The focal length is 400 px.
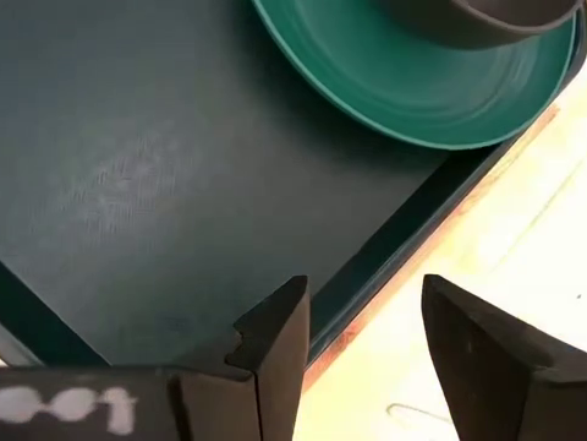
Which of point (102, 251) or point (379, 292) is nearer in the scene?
point (102, 251)

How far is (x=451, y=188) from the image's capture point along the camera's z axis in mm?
262

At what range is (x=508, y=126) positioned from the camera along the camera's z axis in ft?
0.83

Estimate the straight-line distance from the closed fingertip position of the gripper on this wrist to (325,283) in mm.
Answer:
137

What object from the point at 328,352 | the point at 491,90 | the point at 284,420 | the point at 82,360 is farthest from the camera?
the point at 491,90

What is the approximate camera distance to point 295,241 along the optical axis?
24.1 cm

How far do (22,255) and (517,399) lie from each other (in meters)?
0.22

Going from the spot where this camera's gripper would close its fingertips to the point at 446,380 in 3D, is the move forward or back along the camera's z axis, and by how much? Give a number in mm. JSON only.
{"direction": "back", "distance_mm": 22}

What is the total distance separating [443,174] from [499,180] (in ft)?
0.18

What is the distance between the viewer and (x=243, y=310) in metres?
0.23

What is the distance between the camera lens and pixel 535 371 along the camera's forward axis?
2.15 inches

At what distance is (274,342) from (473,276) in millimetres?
245

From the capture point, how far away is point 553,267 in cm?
29.2

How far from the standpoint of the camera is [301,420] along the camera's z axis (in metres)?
0.23

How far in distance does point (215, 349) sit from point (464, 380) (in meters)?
0.05

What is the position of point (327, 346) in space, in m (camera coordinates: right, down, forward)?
(0.020, 0.073, 0.229)

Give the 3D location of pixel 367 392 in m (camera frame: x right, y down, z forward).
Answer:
(0.047, 0.109, 0.245)

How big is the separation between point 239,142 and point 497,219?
194mm

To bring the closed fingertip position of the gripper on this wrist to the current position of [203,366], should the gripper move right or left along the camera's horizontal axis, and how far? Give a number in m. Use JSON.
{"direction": "left", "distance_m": 0.035}

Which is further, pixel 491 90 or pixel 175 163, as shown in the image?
pixel 491 90

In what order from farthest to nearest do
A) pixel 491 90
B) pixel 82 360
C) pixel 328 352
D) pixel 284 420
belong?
pixel 491 90 → pixel 328 352 → pixel 82 360 → pixel 284 420

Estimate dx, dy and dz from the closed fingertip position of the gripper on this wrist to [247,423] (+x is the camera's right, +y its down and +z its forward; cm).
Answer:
(-2.7, 0.6, -5.6)

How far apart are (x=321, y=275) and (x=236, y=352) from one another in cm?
18.0

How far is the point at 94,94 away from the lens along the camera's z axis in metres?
0.22

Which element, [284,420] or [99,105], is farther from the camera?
[99,105]

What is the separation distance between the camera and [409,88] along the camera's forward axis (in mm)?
271

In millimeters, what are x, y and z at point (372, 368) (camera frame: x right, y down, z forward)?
(51, 94, 248)
